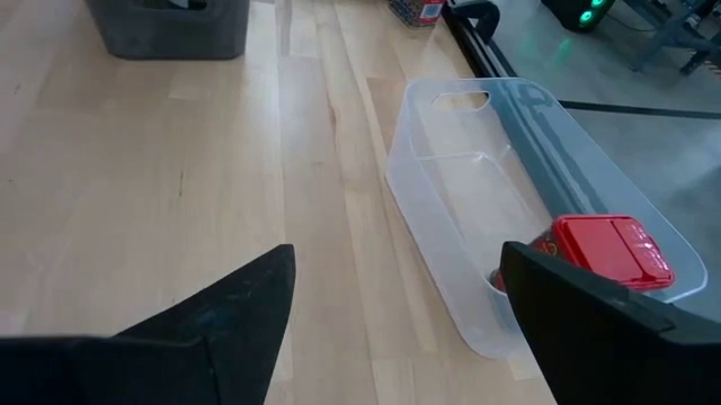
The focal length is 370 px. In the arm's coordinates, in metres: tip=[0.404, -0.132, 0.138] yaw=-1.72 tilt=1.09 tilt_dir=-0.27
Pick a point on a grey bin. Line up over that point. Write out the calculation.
Grey bin: at (151, 29)
Where the gripper would land: (323, 390)
Gap right in the image ≈ -0.172 m
Gap up in the image ≈ 0.250 m
Image right, in the arm's axes = (cos(yaw), sin(yaw)) = (cos(-1.72), sin(-1.72)) = (-0.149, -0.989)
Image up, in the arm's axes = (-sin(yaw), cos(yaw)) = (0.989, -0.149)
Move = gap right · image right + gap up · image up = -0.172 · (-0.149, -0.989) + 0.250 · (0.989, -0.149) = (0.273, 0.133) m
New position = tip + move = (0.404, -0.132) + (0.273, 0.133) = (0.677, 0.001) m
Distance to move = √(0.273² + 0.133²) = 0.304 m
Lined up before the move (within 0.02 m)? 0.304 ≥ 0.02, so no
